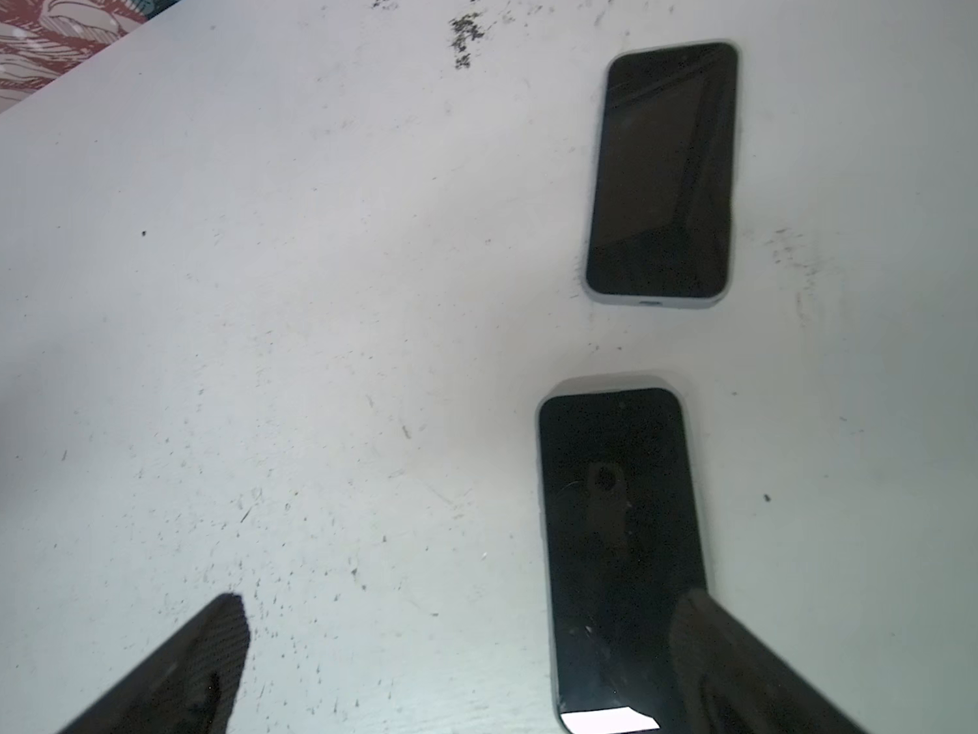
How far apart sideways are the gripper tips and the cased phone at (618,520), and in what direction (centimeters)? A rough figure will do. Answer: That's 8 cm right.
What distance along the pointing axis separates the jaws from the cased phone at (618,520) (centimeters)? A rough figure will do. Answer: Around 10 cm forward.
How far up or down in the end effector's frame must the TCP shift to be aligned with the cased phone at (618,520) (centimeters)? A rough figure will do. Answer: Move the gripper 7 cm down.
